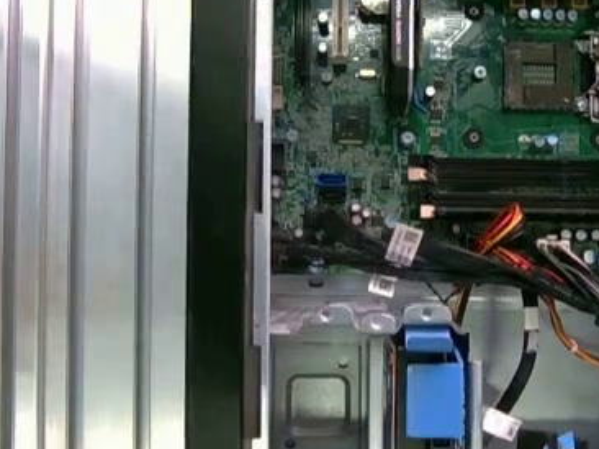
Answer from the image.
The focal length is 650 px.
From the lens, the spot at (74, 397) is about 0.393m away.
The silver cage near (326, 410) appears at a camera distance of 0.377m.
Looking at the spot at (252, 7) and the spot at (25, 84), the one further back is the spot at (25, 84).
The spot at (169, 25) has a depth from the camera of 0.405m.
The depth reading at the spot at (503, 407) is 0.336m.
